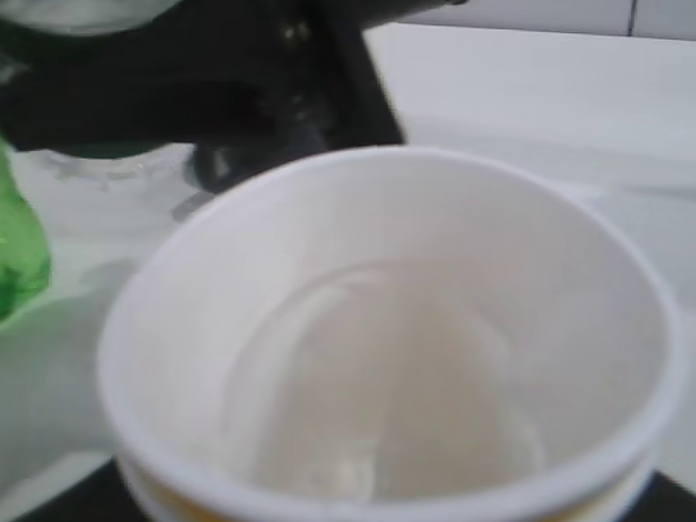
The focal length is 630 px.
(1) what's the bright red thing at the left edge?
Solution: It's bright green, not red.
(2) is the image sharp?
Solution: No, it's quite blurry.
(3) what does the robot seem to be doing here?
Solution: It seems to be picking up or holding a white cup-like container, though one frame doesn't make it certain.
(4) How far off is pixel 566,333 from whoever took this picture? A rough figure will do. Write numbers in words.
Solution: Nine centimetres
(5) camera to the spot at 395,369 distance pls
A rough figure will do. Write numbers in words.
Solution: Twelve centimetres
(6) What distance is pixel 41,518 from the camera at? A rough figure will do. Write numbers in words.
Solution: Seven centimetres
